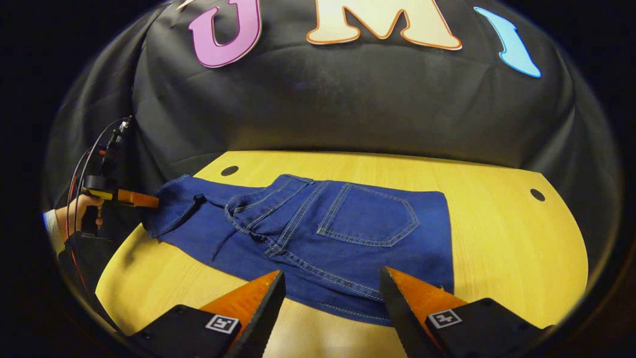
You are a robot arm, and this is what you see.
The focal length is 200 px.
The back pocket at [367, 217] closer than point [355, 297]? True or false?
False.
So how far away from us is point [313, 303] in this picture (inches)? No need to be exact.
7
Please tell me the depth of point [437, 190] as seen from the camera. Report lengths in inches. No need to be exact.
13
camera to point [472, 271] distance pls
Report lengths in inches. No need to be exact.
7
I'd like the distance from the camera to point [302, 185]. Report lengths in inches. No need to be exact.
12
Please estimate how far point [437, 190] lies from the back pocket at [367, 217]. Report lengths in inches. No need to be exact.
8
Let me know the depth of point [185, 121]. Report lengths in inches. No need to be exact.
22
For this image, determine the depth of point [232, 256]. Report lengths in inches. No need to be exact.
10
